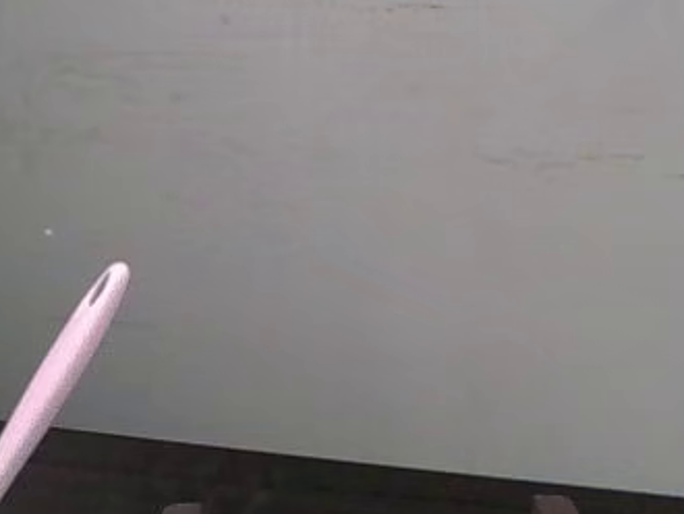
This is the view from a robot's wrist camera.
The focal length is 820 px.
lens-to-spoon seen at <34, 421> distance: 23.6 cm
the spoon seen at <34, 421> to the spot at <506, 459> straight line: 67.5 cm
the spot at <187, 374> compared to the spot at <81, 42>, nearer: The spot at <81, 42>
distant one of the spot at <506, 459>, the spot at <508, 54>: The spot at <506, 459>
lens-to-spot at <680, 224> distance: 73.2 cm
depth of the spot at <148, 220>: 78.9 cm
the spot at <258, 56> distance from viewpoint: 72.0 cm
